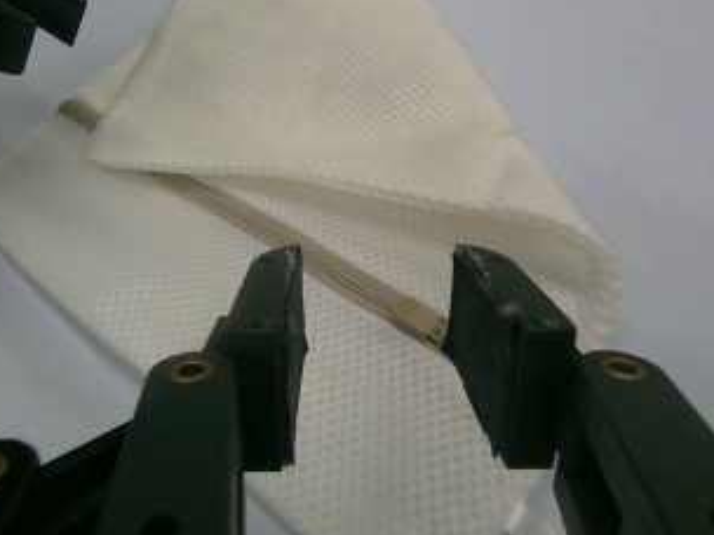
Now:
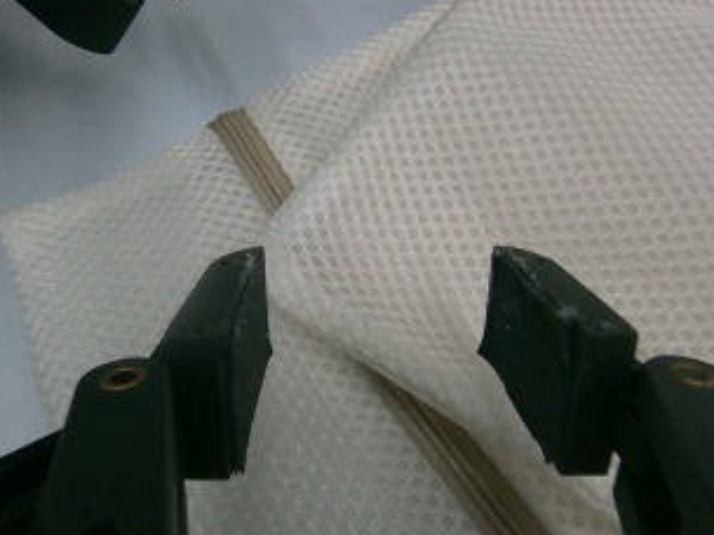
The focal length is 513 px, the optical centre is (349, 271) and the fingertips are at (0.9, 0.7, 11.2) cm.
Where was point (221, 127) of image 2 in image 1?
[66, 110]
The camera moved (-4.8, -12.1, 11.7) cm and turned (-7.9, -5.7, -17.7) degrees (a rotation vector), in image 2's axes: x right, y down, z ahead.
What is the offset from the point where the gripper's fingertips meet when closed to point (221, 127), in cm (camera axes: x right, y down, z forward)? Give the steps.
In image 1: (66, 110)
Lens distortion: small
Without the rotation = (66, 110) rotated by (7.9, 5.7, 17.7) degrees = (186, -36)
Disparity in y = -36 - 127 = -163 px
Pixels from centre = -36 - 271 = -307 px
Depth = (focal length × move down - pixels from centre × move ahead) / disparity = (513 × (-12.1) - (-307) × 11.7) / (-163) = (-6207.3 - (-3591.9)) / (-163) = -2615.4 / (-163) = 16.0 cm
Right of the camera = (x - centre x) × depth / focal length = (221 - 349) × 16.0 / 513 = -4.0 cm
Down from the camera = (y - centre y) × depth / focal length = (127 - 271) × 16.0 / 513 = -4.5 cm
From the fingertips = (right, down, depth) - fingertips = (-4.0, -4.5, 16.0) - (0.9, 0.7, 11.2) = (-4.9, -5.2, 4.8) cm
Between the fingers? no
